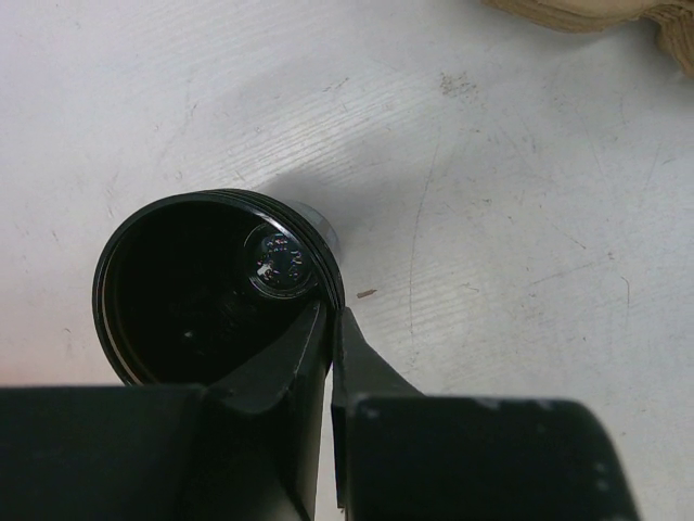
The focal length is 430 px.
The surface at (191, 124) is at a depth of 0.247 m.
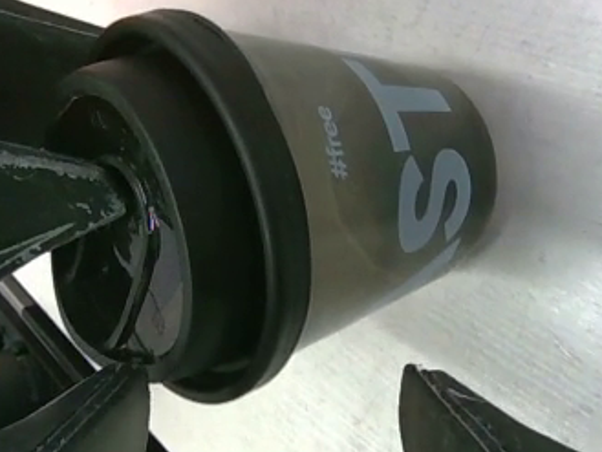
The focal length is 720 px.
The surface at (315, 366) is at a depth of 0.282 m.
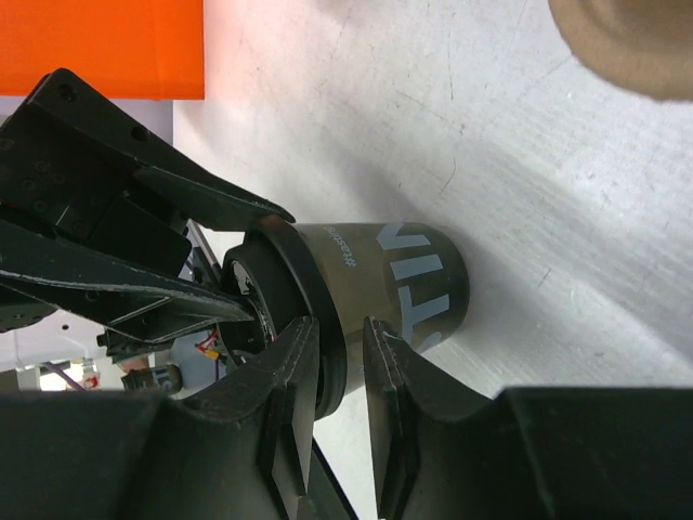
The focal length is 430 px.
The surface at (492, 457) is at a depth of 0.035 m.
